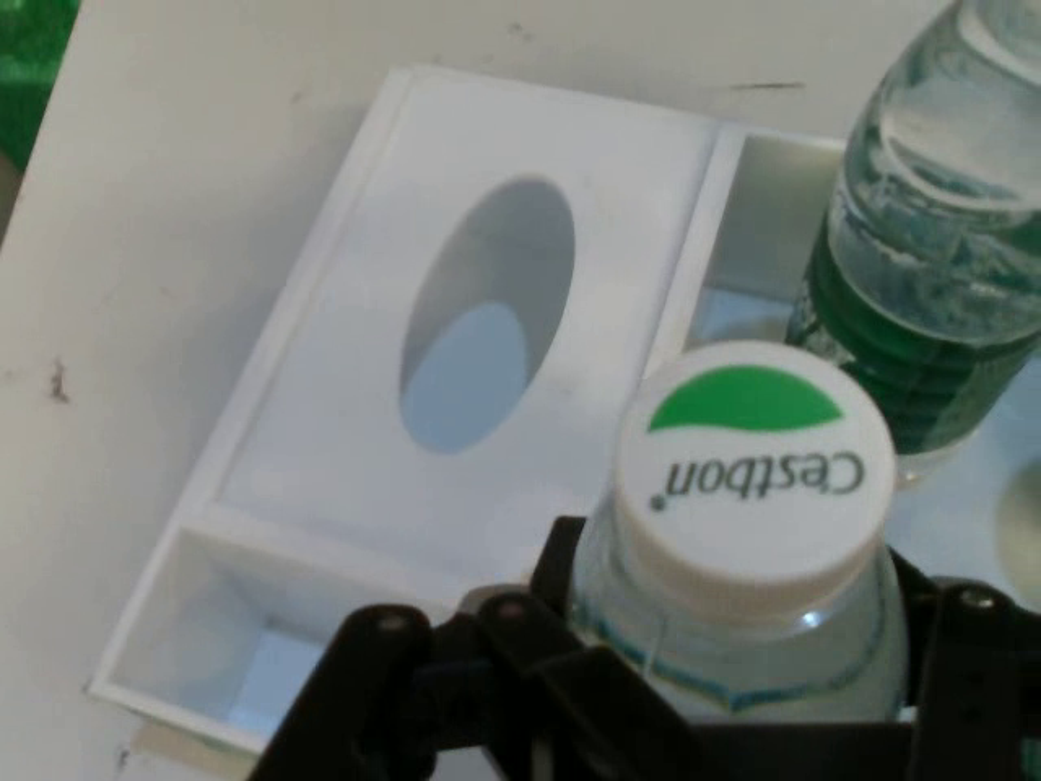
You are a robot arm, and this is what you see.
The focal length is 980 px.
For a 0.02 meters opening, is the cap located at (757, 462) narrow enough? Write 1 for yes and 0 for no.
0
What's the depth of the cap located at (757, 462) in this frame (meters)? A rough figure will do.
0.12 meters
